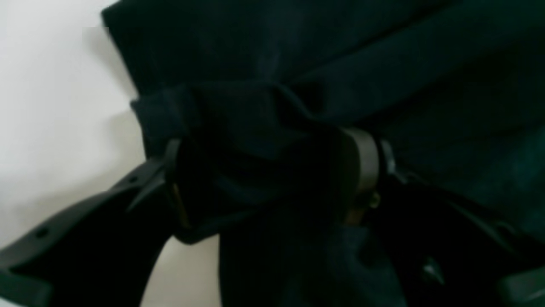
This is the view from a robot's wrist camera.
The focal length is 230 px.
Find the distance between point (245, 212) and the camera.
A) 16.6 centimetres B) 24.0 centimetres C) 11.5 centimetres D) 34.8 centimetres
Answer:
C
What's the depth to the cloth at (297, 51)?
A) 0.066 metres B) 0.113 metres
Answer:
B
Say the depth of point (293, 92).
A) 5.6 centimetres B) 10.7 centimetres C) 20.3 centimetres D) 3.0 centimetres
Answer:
B
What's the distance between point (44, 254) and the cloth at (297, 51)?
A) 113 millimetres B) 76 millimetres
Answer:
A
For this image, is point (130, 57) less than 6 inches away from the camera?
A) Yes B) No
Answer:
A
